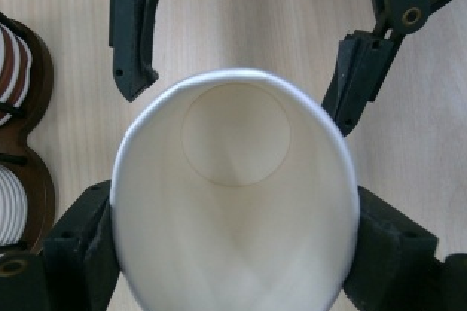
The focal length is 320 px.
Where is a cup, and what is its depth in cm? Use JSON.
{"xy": [235, 222], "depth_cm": 11.5}
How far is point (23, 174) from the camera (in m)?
0.246
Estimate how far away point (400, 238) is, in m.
0.063
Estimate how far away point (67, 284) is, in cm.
6.5
